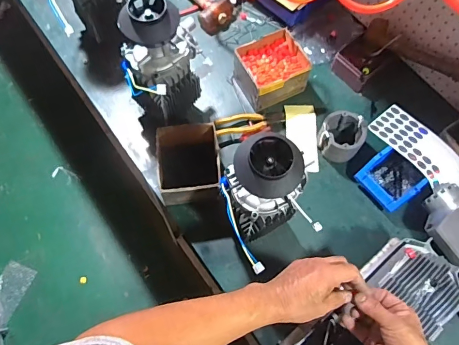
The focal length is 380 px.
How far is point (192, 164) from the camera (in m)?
0.794
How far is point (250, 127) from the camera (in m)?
0.942
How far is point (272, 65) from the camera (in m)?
0.917
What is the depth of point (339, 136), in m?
0.871
